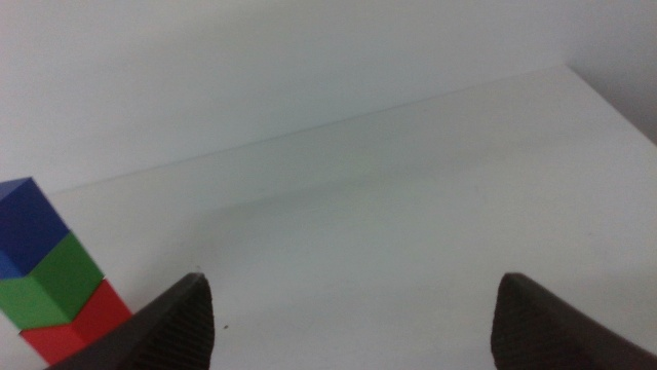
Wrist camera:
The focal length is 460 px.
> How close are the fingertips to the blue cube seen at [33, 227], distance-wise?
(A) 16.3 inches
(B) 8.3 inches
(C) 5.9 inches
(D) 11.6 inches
(D)
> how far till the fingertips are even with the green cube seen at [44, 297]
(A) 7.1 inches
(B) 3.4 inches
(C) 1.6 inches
(A)
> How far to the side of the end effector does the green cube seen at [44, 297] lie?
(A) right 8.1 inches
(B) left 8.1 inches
(B)
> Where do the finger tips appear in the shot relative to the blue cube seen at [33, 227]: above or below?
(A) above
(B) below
(B)
